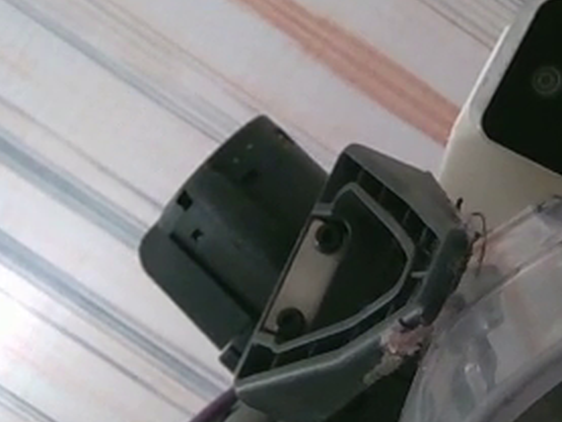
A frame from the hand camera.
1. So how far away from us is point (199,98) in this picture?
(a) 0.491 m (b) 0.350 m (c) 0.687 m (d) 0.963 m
c
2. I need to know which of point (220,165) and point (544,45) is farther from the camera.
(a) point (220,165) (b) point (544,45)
a
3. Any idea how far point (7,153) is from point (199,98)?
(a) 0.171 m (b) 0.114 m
a
